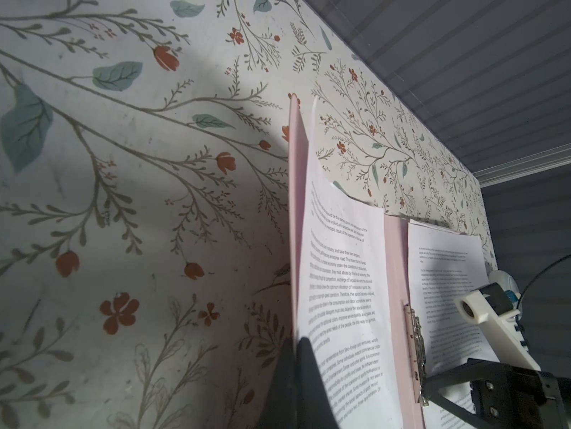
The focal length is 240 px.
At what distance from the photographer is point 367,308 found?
0.218 meters

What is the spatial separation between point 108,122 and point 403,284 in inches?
12.29

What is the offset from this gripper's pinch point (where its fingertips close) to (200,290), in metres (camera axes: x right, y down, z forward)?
(-0.055, -0.008, 0.054)

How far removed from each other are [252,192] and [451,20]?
400mm

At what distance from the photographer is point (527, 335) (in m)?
0.602

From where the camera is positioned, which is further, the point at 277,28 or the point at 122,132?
the point at 277,28

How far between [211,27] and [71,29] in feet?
0.311

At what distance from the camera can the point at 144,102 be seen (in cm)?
15.2

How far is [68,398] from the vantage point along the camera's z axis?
0.106 meters

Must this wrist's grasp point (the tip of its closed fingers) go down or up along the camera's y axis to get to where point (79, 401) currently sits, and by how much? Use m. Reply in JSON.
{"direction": "down", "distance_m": 0.025}

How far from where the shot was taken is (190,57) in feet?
0.586

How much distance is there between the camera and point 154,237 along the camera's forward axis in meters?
0.139

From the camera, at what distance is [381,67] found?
0.422m

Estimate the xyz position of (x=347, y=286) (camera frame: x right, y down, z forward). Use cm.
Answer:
(5.2, 5.6, 19.7)

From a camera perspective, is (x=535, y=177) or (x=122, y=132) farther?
(x=535, y=177)

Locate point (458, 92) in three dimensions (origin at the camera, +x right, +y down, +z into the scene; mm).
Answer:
(343, -225, 460)

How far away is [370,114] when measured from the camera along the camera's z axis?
341 mm

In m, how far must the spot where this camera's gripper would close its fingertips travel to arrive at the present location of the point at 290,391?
0.027

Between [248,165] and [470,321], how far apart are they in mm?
315

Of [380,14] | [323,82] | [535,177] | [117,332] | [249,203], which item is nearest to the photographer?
[117,332]

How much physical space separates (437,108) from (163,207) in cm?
57.5

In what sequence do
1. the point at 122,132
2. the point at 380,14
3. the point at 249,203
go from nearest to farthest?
1. the point at 122,132
2. the point at 249,203
3. the point at 380,14

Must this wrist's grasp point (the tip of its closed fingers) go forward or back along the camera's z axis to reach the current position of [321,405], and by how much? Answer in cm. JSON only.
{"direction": "back", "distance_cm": 3.1}

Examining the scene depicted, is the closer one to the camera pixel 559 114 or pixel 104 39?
pixel 104 39

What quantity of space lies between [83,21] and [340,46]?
28.8 cm

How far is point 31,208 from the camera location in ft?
0.368

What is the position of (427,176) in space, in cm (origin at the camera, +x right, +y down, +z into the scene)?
(26.1, -6.4, 43.1)
